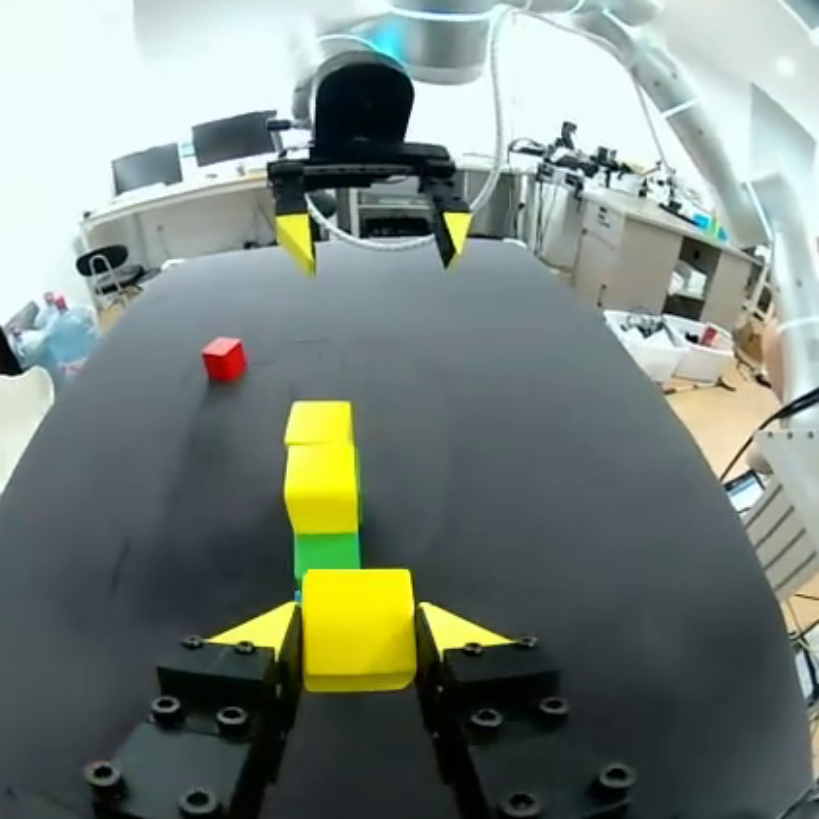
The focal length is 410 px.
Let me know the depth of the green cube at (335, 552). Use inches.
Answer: around 7.2 inches
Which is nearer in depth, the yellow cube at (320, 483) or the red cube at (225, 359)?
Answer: the yellow cube
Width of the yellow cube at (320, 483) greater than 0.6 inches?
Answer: yes
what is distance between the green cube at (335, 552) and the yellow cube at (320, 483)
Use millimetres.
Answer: around 34 millimetres
